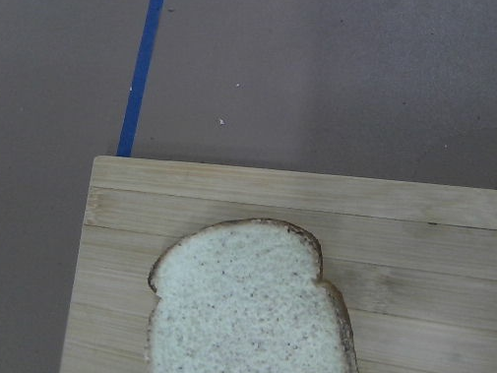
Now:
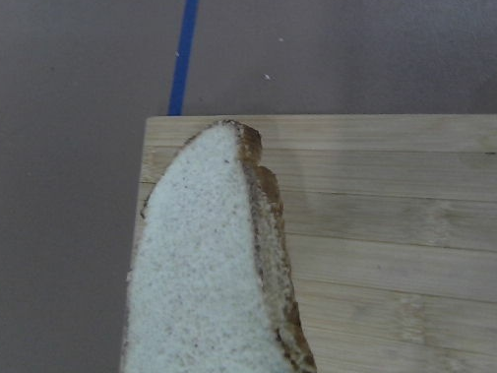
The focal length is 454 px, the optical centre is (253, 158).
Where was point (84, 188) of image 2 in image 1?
[28, 221]
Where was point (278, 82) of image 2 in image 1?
[232, 127]
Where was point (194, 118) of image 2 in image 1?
[145, 161]
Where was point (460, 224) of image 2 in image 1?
[399, 292]
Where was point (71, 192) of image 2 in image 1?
[14, 224]
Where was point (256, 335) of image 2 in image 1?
out of view
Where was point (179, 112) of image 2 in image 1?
[129, 151]
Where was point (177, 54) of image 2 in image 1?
[132, 88]
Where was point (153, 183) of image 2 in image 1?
[99, 225]
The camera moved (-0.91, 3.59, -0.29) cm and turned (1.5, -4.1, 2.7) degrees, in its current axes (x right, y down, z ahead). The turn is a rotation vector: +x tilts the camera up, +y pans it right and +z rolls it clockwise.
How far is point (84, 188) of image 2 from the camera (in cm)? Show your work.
Same point in image 1: (28, 221)
Lens distortion: small
With the camera's turn undone = (28, 221) rotated by (-1.5, 4.1, -2.7) degrees = (70, 240)
Disparity in y = 240 - 188 = 52 px
Pixels from centre = 240 - 158 = 82 px
Depth = (focal length * move down - pixels from centre * move ahead) / disparity = (454 * 3.59 - 82 * (-0.29)) / 52 = (1629.86 - (-23.78)) / 52 = 1653.64 / 52 = 31.8 cm
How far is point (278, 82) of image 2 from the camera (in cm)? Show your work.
Same point in image 1: (232, 127)
Lens distortion: small
With the camera's turn undone = (232, 127) rotated by (-1.5, 4.1, -2.7) degrees = (263, 139)
Disparity in y = 139 - 82 = 57 px
Pixels from centre = 139 - 158 = -19 px
Depth = (focal length * move down - pixels from centre * move ahead) / disparity = (454 * 3.59 - (-19) * (-0.29)) / 57 = (1629.86 - 5.51) / 57 = 1624.35 / 57 = 28.5 cm
